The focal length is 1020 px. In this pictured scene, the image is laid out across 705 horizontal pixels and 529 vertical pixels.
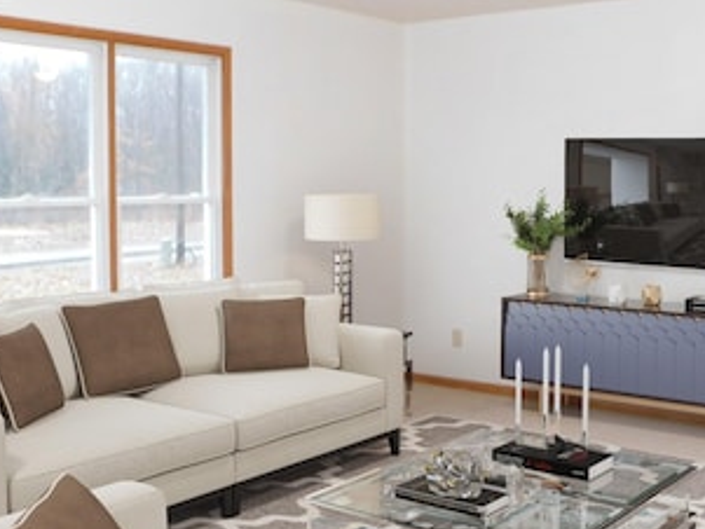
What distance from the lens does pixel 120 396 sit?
454 centimetres

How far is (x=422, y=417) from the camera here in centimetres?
615

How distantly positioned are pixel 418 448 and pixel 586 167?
6.86 ft

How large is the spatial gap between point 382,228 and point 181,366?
2.48 metres

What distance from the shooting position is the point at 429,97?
7027mm

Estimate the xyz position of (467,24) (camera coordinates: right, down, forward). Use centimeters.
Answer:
(77, -160, 678)

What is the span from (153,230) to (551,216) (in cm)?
245

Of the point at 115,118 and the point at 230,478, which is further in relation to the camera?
the point at 115,118

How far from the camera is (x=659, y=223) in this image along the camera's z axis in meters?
5.97

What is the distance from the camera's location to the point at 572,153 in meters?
6.32

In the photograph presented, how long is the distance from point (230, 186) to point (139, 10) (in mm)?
1113

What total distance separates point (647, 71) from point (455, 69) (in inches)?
53.6

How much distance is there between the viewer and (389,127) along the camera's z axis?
703 centimetres

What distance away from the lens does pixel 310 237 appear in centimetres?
587

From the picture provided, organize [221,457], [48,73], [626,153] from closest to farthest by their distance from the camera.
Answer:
[221,457] < [48,73] < [626,153]

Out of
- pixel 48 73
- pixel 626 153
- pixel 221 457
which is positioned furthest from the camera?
pixel 626 153

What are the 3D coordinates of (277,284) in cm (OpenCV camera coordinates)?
(-40, 11, 543)

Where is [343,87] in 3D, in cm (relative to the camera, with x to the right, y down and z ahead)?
(-6, -114, 661)

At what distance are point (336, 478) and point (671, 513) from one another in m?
1.68

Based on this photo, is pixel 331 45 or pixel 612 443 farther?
pixel 331 45

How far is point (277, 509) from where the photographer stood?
4.42 meters

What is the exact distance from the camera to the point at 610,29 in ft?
20.2
